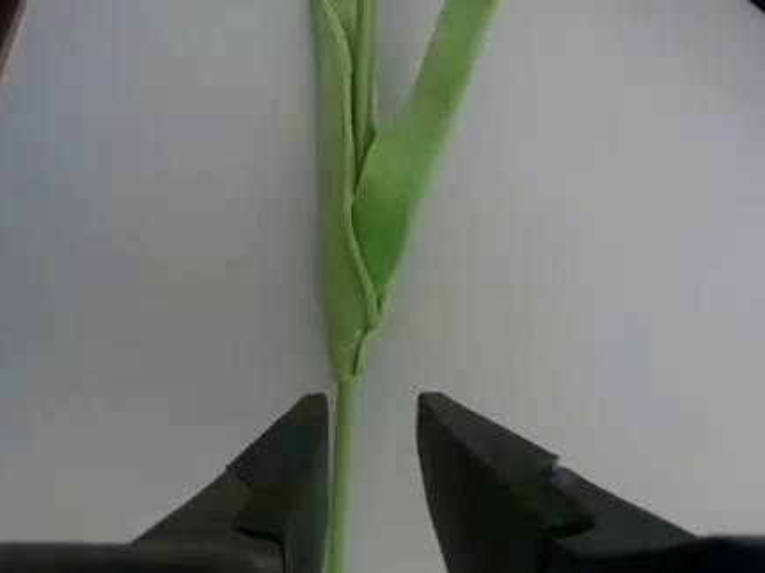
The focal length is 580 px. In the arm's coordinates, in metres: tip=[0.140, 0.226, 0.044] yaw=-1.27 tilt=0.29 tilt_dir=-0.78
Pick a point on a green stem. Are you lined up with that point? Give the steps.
Green stem: at (343, 398)
Where the gripper would land: (309, 360)
Error right in the picture ≈ 0.009 m
Error up in the picture ≈ -0.011 m
Picture right, in the arm's axes = (cos(yaw), sin(yaw)) = (cos(-1.27), sin(-1.27)) = (0.296, -0.955)
Picture up, in the arm's axes = (-sin(yaw), cos(yaw)) = (0.955, 0.296)
Move = error right × picture right + error up × picture up = 0.009 × (0.296, -0.955) + (-0.011) × (0.955, 0.296) = (-0.008, -0.012) m
Target = tip + move = (0.140, 0.226) + (-0.008, -0.012) = (0.132, 0.214) m
Distance to move = √((-0.008)² + (-0.012)²) = 0.014 m
Lined up (within 0.02 m)? 0.014 < 0.02, so yes
